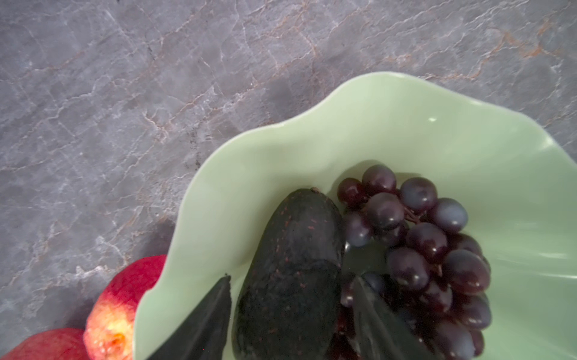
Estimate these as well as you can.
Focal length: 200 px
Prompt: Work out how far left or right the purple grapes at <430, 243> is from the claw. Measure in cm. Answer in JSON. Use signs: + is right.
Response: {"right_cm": 7.0}

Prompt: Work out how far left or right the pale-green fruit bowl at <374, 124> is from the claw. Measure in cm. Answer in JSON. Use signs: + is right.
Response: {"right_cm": 4.0}

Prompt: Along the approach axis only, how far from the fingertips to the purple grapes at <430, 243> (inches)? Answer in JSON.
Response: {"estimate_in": 0.5}

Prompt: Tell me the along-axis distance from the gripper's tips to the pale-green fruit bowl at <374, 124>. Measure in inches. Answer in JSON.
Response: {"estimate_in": 1.3}

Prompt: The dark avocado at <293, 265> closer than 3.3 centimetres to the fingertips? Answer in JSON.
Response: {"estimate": true}

